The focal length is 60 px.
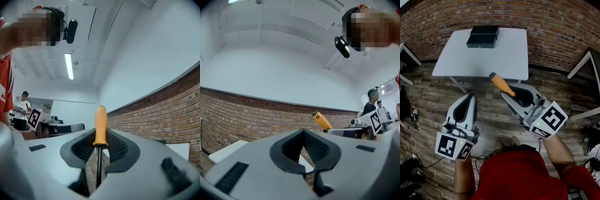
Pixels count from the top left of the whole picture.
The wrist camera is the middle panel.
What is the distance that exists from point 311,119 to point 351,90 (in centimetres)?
233.2

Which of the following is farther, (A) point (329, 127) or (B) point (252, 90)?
(B) point (252, 90)

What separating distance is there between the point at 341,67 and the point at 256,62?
2875 mm

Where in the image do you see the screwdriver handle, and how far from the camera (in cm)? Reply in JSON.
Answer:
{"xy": [321, 120], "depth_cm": 15.3}

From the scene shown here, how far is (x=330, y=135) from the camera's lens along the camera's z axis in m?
0.072

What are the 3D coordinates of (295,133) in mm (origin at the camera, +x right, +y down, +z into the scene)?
(-7, 59, 94)

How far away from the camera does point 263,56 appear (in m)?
1.122

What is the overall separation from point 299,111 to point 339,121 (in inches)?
47.94

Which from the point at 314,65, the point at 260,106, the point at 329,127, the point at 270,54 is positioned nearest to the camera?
the point at 329,127

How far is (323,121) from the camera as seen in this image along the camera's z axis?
152 millimetres

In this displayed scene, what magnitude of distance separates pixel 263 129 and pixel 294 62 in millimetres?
1621

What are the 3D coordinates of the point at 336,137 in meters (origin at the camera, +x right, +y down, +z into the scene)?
(0.047, 0.049, 0.061)

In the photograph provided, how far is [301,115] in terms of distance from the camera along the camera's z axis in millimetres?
1108

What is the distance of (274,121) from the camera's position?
91.6cm

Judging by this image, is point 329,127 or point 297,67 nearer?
point 329,127

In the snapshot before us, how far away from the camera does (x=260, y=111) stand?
898 mm

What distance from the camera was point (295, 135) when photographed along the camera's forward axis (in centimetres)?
8.8

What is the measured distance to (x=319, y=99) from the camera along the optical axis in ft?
3.967
